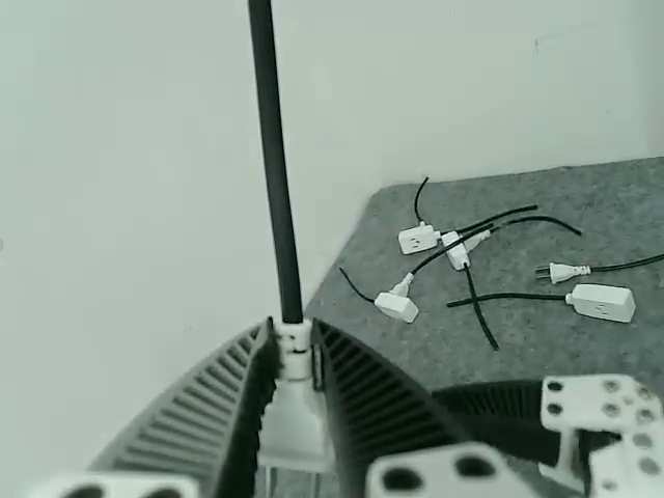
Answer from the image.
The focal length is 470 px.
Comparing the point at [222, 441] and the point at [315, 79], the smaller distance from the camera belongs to the point at [222, 441].
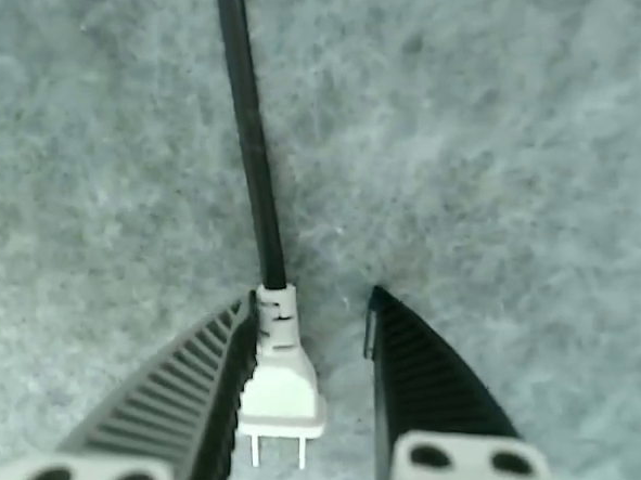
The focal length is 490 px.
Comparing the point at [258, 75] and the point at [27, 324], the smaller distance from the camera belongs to the point at [258, 75].
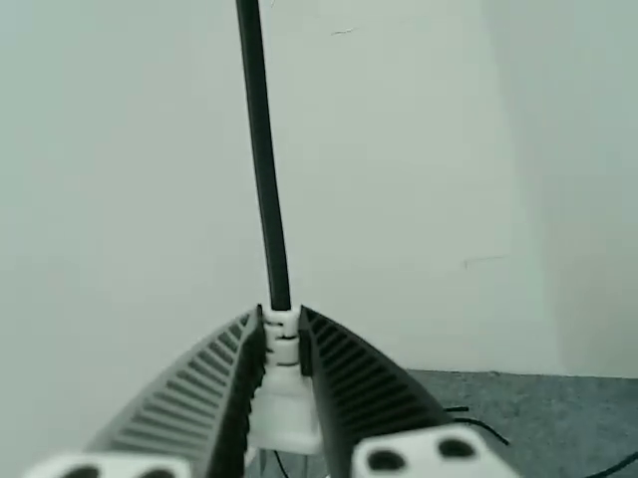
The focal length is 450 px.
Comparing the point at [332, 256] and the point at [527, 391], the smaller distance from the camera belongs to the point at [527, 391].
